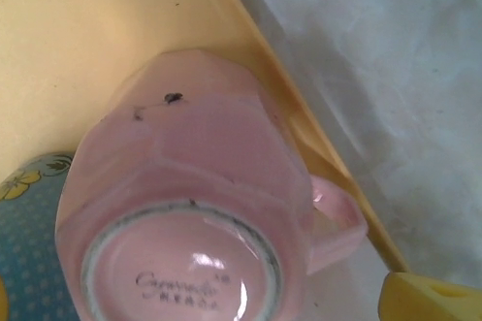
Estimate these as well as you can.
To line the tool tip up with the pink mug at pixel <196, 222>, do you move up or down in the image? Answer: up
Determine the lateral and vertical displacement of the end effector required to align it with the tray at pixel <19, 16> in the gripper frame. Report lengths in meters. Answer: left 0.08, up 0.05
Hey, is the hand aimed at the blue dotted mug at pixel <7, 240> to within about 0.037 meters? Reply YES or NO. Answer: NO.
Would moving the gripper 0.058 meters in its pointing direction leave it still before the blue dotted mug at pixel <7, 240>? Reply YES or NO. Answer: NO.
Tell me whether the jaws would still fall short of the tray at pixel <19, 16> once pushed 0.2 meters along their axis. Reply YES or NO. Answer: NO.
